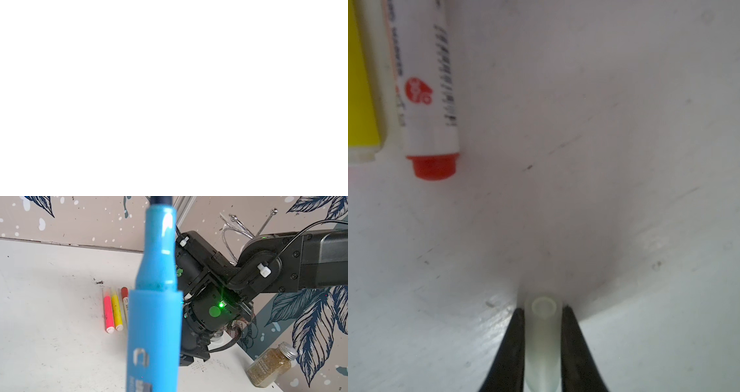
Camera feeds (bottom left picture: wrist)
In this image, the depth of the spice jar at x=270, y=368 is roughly 55 cm.
